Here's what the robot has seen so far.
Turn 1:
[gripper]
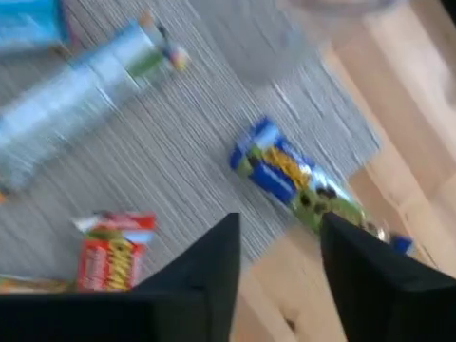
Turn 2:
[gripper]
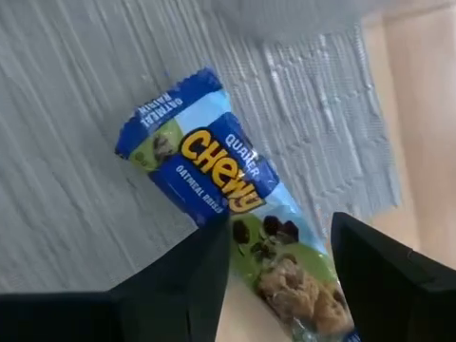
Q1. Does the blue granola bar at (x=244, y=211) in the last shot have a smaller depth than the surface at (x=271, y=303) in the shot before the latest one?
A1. yes

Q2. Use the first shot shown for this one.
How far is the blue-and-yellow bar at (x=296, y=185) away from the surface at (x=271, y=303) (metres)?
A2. 0.084

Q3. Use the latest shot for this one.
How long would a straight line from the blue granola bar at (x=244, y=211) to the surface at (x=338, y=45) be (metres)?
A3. 0.078

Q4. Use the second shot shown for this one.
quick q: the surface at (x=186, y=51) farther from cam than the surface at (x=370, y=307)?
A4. yes

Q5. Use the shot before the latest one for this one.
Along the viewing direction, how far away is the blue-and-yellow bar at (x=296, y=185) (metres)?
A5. 0.193

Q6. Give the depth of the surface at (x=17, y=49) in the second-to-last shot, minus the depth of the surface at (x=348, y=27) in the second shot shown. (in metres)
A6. 0.065

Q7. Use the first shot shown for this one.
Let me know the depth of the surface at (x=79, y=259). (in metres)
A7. 0.197

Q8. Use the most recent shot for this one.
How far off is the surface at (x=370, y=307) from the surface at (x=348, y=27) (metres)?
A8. 0.105

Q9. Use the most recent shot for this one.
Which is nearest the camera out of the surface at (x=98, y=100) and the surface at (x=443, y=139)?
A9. surface at (x=98, y=100)

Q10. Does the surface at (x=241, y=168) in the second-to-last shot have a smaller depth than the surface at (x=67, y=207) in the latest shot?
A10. no

